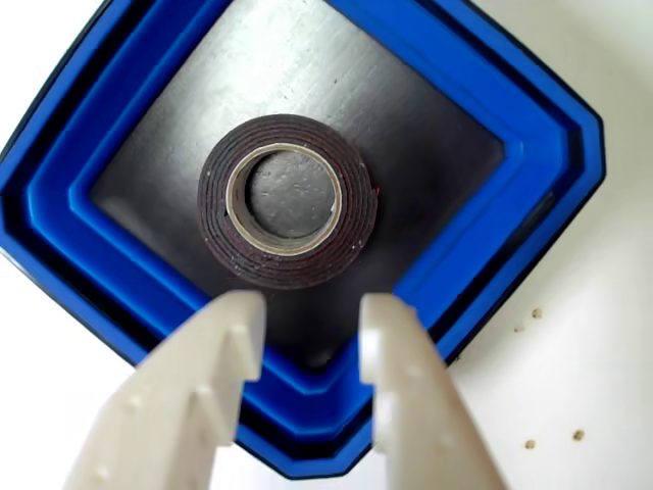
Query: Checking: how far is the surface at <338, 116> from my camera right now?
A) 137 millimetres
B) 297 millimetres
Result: A)
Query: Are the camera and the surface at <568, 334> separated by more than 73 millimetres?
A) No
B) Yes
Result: B)
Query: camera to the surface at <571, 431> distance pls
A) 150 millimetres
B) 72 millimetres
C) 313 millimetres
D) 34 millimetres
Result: A)
